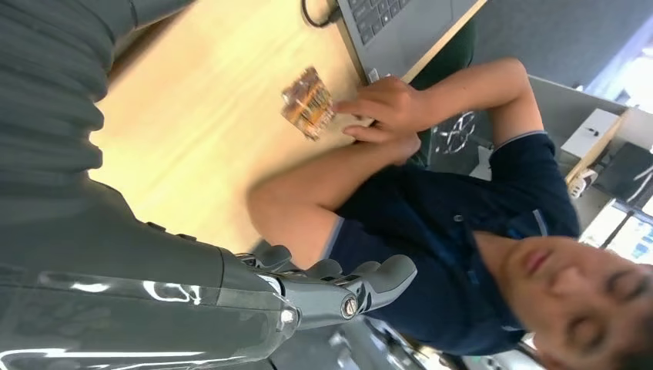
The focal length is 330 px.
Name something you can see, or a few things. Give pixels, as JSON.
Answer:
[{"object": "card", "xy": [308, 103]}]

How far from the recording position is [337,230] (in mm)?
410
